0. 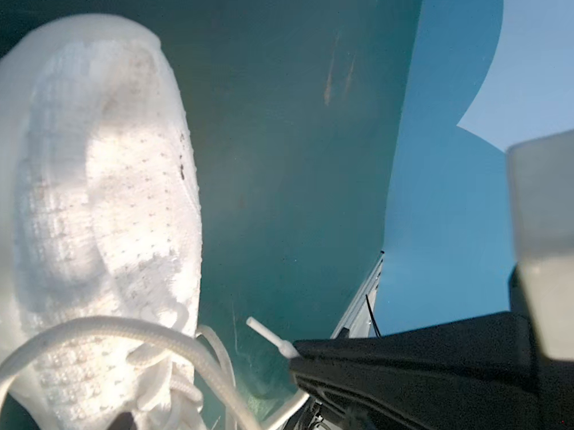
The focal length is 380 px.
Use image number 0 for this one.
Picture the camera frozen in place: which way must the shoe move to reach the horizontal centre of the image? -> right
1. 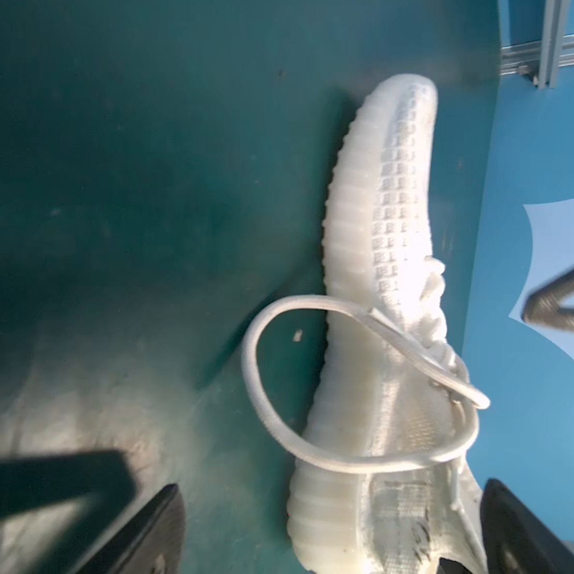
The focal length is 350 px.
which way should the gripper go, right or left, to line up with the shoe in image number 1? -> right
